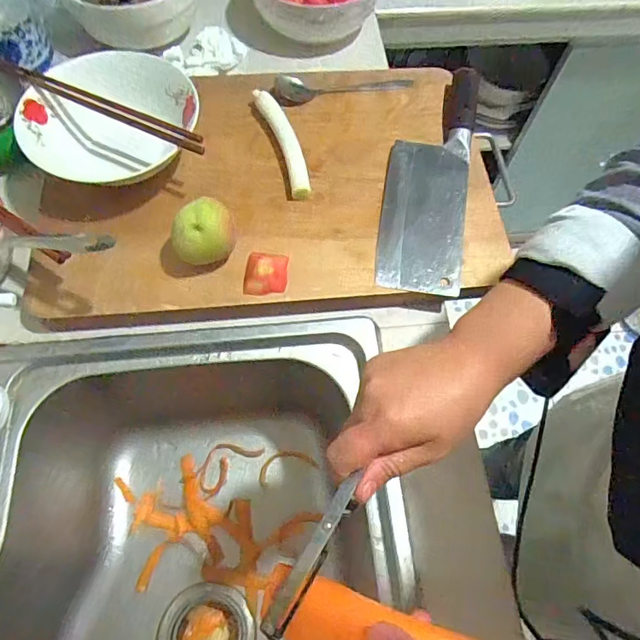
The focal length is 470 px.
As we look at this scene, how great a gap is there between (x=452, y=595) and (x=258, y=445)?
11.57 inches

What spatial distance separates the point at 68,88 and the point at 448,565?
1.877 ft

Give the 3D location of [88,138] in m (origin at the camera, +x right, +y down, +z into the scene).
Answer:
(-0.253, -0.198, 0.517)

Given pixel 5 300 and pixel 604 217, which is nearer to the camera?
pixel 604 217

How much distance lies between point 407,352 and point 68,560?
1.578 feet

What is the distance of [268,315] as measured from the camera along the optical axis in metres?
0.481

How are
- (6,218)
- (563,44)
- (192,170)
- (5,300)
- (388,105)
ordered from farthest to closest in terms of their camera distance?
(563,44) → (388,105) → (192,170) → (6,218) → (5,300)

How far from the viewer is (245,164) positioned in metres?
0.535

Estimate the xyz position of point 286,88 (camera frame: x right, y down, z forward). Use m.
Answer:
(-0.040, -0.275, 0.562)

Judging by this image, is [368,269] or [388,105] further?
[388,105]

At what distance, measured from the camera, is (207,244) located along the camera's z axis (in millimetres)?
426

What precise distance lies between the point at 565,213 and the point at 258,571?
1.649 feet

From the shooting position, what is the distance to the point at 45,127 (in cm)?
48.7

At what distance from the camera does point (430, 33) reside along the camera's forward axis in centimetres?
73.8

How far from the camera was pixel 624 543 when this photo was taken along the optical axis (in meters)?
0.300

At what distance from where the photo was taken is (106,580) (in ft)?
1.789

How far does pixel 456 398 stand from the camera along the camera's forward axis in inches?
11.27

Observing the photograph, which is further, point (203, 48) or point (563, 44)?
point (563, 44)

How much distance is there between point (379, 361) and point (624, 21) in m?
0.773

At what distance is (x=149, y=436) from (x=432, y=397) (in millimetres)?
431

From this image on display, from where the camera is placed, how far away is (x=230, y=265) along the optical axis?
481 mm

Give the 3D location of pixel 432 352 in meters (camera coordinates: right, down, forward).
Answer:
(0.074, 0.021, 0.309)

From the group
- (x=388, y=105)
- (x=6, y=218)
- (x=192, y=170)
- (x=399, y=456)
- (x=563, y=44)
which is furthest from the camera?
(x=563, y=44)
